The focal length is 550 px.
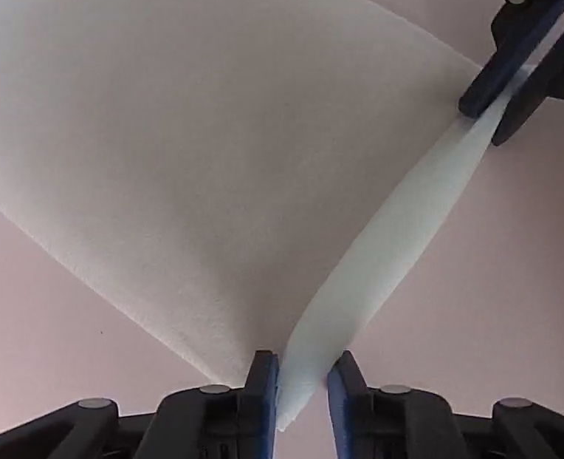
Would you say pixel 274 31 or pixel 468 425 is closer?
pixel 468 425

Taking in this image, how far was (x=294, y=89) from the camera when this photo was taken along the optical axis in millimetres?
201

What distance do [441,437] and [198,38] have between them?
176 mm

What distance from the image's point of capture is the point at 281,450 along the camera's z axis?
16.4cm

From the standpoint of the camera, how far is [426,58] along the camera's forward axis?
0.669ft

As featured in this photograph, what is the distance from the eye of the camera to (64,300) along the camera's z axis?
17.9 centimetres

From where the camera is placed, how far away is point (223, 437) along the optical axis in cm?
10.1

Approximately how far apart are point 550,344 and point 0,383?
19.2cm

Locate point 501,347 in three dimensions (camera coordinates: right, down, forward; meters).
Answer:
(0.074, 0.040, 0.172)

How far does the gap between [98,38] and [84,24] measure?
1.2 cm

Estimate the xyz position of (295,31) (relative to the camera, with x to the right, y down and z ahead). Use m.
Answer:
(0.005, -0.078, 0.209)

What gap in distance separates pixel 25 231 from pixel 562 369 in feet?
0.645

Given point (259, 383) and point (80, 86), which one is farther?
point (80, 86)

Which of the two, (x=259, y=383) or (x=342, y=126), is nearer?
(x=259, y=383)

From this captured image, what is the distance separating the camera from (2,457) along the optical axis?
73 mm

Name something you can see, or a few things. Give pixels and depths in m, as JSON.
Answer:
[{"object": "thin white non-woven shopping bag", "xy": [163, 108], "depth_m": 0.200}]

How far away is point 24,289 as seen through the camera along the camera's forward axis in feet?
0.591

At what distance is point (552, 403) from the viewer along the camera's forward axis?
16.6cm
